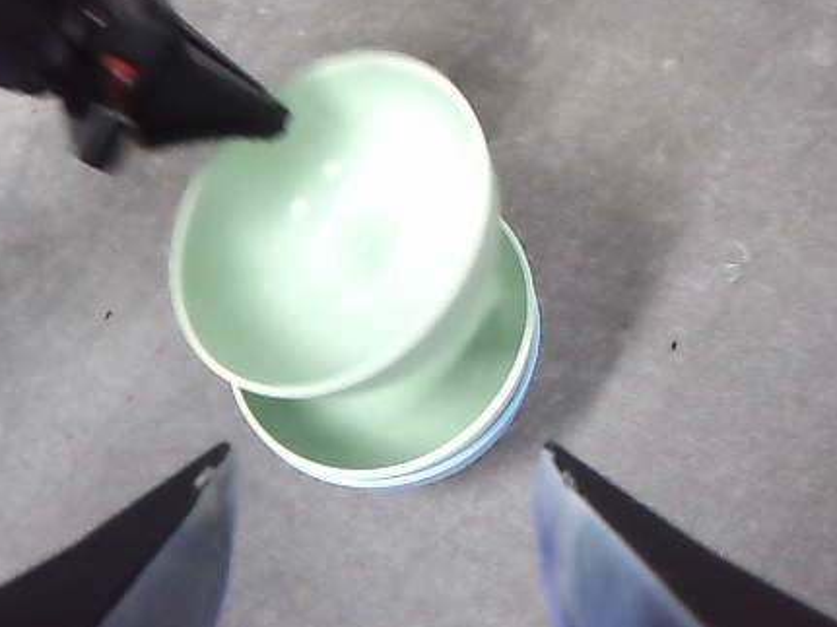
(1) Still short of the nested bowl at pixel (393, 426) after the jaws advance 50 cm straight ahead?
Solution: no
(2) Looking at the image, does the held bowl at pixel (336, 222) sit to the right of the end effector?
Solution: no
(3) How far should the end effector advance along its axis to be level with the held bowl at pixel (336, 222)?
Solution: 24.0 cm
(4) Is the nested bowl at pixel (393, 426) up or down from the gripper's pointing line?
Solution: down
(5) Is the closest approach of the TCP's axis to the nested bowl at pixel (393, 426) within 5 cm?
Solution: no
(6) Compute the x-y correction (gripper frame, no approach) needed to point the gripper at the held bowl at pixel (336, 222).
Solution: left 2.1 cm, down 3.2 cm
